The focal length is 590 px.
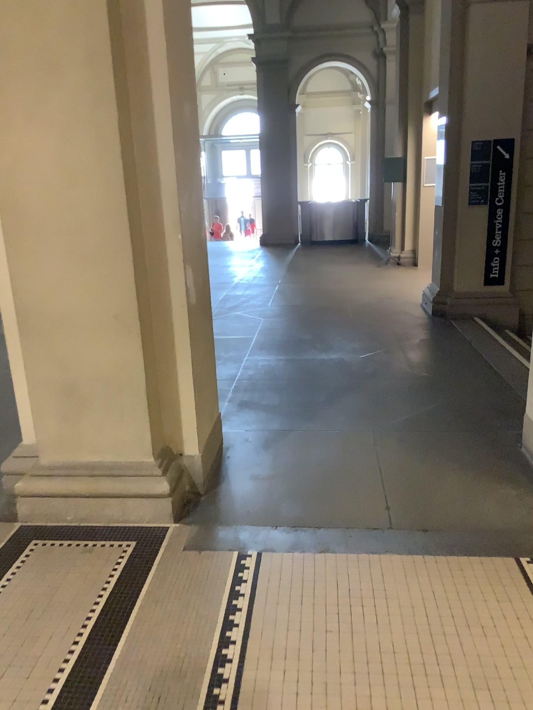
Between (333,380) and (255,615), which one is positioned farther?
(333,380)

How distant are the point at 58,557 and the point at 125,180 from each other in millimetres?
1638

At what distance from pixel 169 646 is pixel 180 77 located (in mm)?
2381

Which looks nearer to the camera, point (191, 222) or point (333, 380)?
point (191, 222)

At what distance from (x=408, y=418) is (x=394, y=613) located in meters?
1.85

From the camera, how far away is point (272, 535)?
2617 mm

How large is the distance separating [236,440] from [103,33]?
7.42 ft

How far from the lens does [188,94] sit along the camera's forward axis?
113 inches

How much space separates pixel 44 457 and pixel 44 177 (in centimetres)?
129

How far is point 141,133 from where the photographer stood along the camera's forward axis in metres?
2.51

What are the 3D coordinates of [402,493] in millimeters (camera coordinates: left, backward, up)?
(-676, -2912, -722)

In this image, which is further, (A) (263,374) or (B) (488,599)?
(A) (263,374)

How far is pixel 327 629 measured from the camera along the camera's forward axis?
6.70 ft

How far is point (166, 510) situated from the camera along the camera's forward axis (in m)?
2.70

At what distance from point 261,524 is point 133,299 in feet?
3.85

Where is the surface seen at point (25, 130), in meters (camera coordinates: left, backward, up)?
(0.96, -2.37, 0.87)

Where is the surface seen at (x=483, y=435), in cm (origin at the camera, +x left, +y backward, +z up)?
(-130, -353, -53)

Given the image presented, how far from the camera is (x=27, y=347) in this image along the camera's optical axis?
2650 millimetres

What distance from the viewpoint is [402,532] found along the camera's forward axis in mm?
2584

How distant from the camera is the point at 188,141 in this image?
9.51ft

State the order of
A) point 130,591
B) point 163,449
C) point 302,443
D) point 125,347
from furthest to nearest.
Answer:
point 302,443, point 163,449, point 125,347, point 130,591

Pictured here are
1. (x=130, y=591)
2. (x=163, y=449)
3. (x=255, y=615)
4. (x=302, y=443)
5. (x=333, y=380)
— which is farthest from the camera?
(x=333, y=380)

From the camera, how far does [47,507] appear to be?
2787mm
